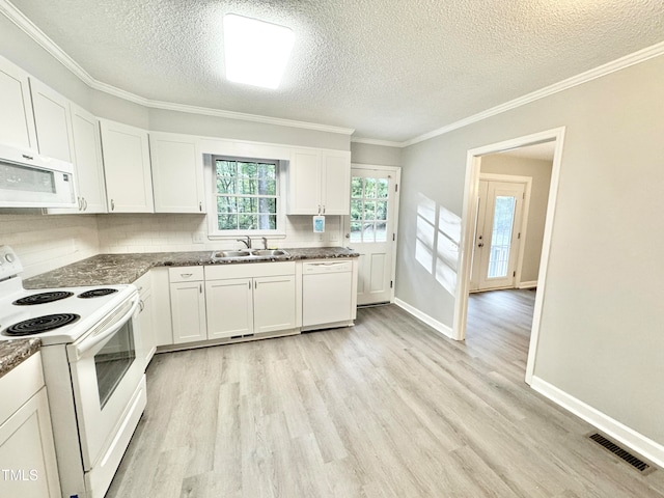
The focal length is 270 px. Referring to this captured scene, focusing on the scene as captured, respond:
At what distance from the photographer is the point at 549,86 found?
82.5 inches

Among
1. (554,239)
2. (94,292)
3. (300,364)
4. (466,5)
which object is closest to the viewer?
(466,5)

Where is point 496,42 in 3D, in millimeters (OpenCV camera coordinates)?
(988, -1244, 1604)

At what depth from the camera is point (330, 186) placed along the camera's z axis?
133 inches

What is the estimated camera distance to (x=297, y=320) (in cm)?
310

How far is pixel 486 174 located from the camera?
15.2ft

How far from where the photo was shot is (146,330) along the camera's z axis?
2.36 m

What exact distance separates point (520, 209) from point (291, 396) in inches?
204

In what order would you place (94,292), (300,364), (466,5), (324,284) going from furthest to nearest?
(324,284)
(300,364)
(94,292)
(466,5)

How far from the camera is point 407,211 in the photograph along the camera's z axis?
155 inches

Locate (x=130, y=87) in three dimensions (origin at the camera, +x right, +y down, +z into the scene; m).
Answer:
(-1.81, -1.45, 2.40)

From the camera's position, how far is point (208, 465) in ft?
5.06

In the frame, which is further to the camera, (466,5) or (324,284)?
(324,284)

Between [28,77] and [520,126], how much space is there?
352 centimetres

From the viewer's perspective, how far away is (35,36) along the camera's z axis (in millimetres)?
1675

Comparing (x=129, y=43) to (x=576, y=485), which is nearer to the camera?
(x=576, y=485)

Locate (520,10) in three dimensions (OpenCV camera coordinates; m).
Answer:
(0.96, -1.21, 1.36)

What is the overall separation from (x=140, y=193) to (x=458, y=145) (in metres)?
3.38

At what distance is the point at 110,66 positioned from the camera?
2.06m

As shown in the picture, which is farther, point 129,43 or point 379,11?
point 129,43

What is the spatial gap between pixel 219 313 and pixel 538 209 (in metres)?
5.80

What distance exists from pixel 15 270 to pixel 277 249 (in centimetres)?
212

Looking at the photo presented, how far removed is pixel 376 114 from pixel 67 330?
9.71 feet
